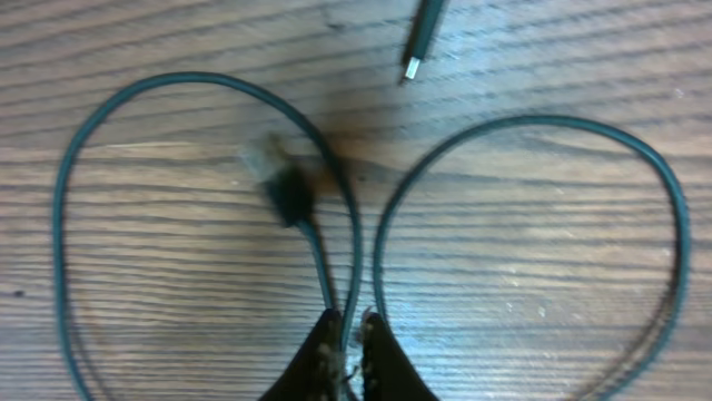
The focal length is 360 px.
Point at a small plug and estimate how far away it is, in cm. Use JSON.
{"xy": [270, 165], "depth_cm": 12.9}
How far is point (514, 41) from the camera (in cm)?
11.7
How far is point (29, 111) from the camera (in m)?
0.128
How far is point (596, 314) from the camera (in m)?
0.138
